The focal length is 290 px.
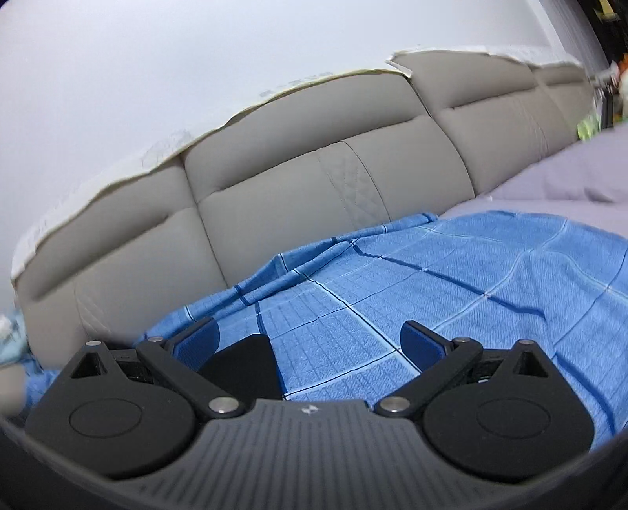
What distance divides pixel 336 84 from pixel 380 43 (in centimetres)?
30.4

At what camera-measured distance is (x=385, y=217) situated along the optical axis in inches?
23.50

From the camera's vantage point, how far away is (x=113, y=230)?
0.584 metres

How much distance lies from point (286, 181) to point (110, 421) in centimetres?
59.6

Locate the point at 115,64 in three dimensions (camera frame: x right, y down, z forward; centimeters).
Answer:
(-59.7, -56.5, 61.2)

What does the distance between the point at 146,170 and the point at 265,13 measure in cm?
59.9

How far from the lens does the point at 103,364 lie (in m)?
0.066

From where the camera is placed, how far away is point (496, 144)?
0.671 meters

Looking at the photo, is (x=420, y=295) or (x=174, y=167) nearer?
(x=420, y=295)

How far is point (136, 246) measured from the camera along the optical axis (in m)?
0.584

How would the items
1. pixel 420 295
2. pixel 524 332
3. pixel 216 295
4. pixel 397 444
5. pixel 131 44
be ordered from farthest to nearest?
pixel 131 44
pixel 216 295
pixel 420 295
pixel 524 332
pixel 397 444

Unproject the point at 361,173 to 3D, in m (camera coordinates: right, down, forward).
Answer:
(0.109, -0.162, 0.608)

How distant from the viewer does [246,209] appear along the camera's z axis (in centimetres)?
60.4

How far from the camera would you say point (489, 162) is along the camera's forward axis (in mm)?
664

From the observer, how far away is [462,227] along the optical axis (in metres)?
0.415

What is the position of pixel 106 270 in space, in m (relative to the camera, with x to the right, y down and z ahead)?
(-0.470, 0.048, 0.556)

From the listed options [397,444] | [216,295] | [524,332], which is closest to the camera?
[397,444]

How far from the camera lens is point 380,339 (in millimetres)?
253

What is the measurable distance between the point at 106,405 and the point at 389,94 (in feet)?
2.633

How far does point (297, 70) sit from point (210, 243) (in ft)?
1.742

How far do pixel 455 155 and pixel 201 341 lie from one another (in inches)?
29.23

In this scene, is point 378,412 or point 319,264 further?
point 319,264

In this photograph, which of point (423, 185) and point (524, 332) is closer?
point (524, 332)
